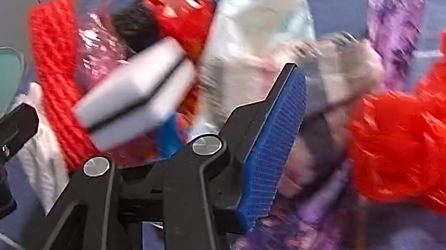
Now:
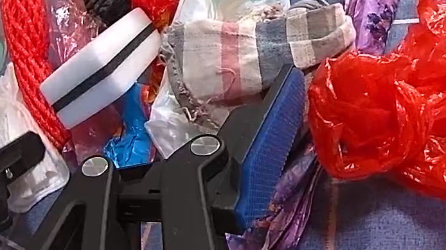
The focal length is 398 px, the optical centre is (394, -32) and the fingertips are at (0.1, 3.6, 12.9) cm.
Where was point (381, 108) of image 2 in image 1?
[410, 139]
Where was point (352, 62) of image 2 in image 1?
[387, 99]
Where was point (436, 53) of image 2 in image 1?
out of view
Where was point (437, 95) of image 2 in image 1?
out of view
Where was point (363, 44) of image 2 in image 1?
[388, 77]
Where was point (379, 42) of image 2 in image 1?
[401, 74]
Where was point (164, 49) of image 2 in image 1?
[204, 82]
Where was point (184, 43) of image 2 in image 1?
[224, 78]
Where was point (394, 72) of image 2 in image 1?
[422, 107]
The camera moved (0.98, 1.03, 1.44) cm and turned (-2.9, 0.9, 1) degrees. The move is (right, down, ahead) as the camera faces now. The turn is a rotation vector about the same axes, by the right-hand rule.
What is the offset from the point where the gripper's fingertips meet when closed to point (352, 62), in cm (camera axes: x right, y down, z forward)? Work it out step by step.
Same point in image 1: (387, 99)
Lens distortion: small
Without the rotation = (387, 99) rotated by (2.9, -0.9, -1) degrees = (383, 77)
Disparity in x = 383 − 352 = 31 px
Pixels from centre = 383 − 394 = -11 px
Depth = (focal length × move right − pixels from centre × move ahead) ÷ disparity = (398 × 0.98 − (-11) × 1.44) ÷ 31 = (390.04 − (-15.84)) ÷ 31 = 405.88 ÷ 31 = 13.1 cm
Right of the camera = (x − centre x) × depth ÷ focal length = (352 − 394) × 13.1 ÷ 398 = -1.4 cm
Down from the camera = (y − centre y) × depth ÷ focal length = (62 − (-32)) × 13.1 ÷ 398 = 3.1 cm
Offset = (right, down, depth) − fingertips = (-1.4, 3.1, 13.1) − (0.1, 3.6, 12.9) = (-1.5, -0.5, 0.2) cm
Between the fingers? yes
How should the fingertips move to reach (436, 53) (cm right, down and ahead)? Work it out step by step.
Same point in image 1: out of view, so can't triangulate
Depth ≈ 14.9 cm
Right of the camera = (x − centre x) × depth ÷ focal length = (436 − 394) × 14.9 ÷ 398 = 1.6 cm
Down from the camera = (y − centre y) × depth ÷ focal length = (53 − (-32)) × 14.9 ÷ 398 = 3.2 cm
Offset = (right, down, depth) − fingertips = (1.6, 3.2, 14.9) − (0.1, 3.6, 12.9) = (1.5, -0.4, 2.0) cm
Between the fingers? no
